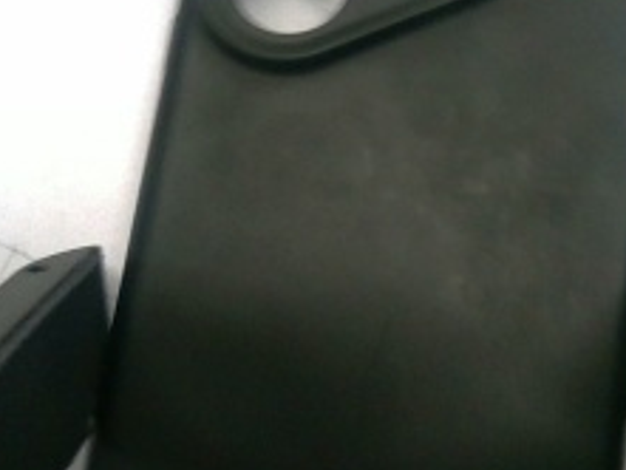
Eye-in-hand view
distance camera the phone case at pixel column 389, row 264
Answer in a sentence.
The phone case at pixel column 389, row 264 appears at a camera distance of 3.4 in.
What's the range from the camera to the spot at pixel column 208, row 154? Answer in a sentence.
The spot at pixel column 208, row 154 is at a depth of 3.6 in.
The phone case at pixel column 389, row 264 and the spot at pixel column 259, row 329: distance? Answer in a sentence.
The actual distance between the phone case at pixel column 389, row 264 and the spot at pixel column 259, row 329 is close to 0.8 in.
Can you tell how far the spot at pixel column 465, row 250 is from the camera? Answer in a sentence.
The depth of the spot at pixel column 465, row 250 is 3.4 in.
